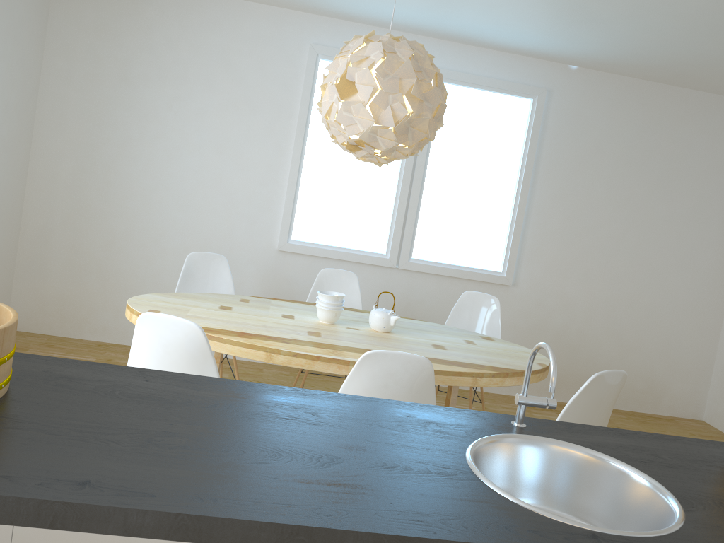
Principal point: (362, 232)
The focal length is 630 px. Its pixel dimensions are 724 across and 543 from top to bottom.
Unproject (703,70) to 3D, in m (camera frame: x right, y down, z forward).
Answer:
(2.46, -1.16, 4.50)

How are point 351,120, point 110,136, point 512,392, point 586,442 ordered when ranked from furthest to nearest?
point 512,392, point 110,136, point 351,120, point 586,442

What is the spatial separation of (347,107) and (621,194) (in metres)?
3.13

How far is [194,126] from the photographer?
469cm

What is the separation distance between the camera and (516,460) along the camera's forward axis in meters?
1.38

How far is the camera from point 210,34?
4.65 m

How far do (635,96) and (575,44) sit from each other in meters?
0.98

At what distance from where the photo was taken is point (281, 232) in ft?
15.7

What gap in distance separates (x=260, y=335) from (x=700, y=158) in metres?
4.13

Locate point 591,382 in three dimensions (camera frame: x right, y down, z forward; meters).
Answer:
(0.89, 0.58, 2.42)

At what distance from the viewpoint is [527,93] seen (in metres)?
4.90

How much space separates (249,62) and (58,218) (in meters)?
1.84

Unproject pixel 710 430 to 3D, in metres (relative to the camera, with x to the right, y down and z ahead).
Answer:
(2.82, 1.61, 5.06)

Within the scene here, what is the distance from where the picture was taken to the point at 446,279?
4991 millimetres

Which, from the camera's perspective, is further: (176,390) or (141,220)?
(141,220)

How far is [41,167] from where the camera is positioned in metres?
4.60

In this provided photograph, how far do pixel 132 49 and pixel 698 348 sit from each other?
514cm

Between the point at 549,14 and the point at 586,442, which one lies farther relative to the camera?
the point at 549,14

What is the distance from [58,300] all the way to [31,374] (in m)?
3.75

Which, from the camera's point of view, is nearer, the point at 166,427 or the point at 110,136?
the point at 166,427

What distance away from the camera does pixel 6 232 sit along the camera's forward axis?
4399mm

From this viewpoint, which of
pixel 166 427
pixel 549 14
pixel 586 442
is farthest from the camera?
pixel 549 14

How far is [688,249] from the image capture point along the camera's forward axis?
5.19 meters
